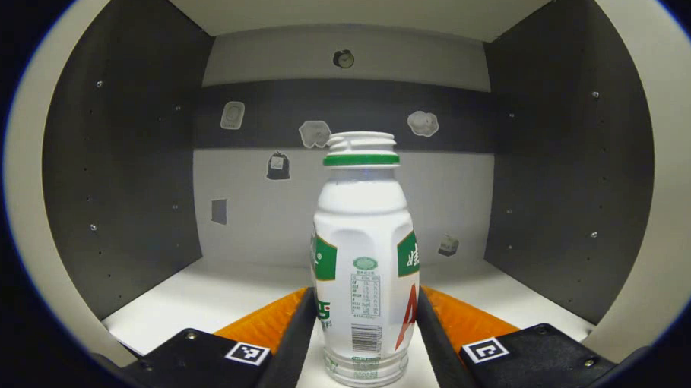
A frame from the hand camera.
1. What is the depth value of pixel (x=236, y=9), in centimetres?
approx. 23.6 centimetres
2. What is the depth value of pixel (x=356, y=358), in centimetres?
approx. 11.1 centimetres
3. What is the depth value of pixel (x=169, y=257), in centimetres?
approx. 27.1 centimetres
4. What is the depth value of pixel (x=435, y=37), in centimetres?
approx. 30.5 centimetres
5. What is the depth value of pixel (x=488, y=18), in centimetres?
approx. 22.0 centimetres
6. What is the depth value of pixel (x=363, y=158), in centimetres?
approx. 10.4 centimetres
